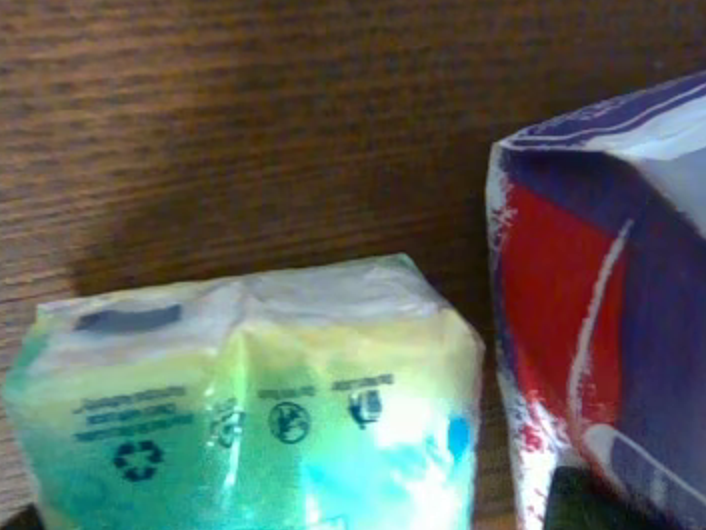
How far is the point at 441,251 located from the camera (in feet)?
0.323

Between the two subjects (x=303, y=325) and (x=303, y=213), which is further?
(x=303, y=213)

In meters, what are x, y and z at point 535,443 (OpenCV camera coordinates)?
(0.026, 0.025, 0.093)

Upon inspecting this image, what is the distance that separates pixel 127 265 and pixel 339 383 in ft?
0.126

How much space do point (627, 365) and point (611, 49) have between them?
48mm

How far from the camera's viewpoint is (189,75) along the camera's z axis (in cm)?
8.0

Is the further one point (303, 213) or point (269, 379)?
point (303, 213)

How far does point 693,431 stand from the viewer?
6.3cm

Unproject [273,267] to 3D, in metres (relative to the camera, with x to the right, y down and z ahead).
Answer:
(-0.011, 0.000, 0.092)

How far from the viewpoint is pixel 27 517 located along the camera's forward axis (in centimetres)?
7.7

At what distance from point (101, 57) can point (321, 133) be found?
29 mm

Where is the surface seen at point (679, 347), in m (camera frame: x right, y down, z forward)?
(0.031, 0.008, 0.063)

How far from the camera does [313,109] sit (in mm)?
86

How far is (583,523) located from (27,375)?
0.218ft

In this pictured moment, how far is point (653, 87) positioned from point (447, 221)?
35 mm

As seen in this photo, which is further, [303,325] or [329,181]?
[329,181]

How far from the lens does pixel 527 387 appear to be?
0.092m

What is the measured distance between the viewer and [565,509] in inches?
3.39

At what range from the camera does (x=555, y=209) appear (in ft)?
0.256

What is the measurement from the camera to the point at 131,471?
0.207 feet
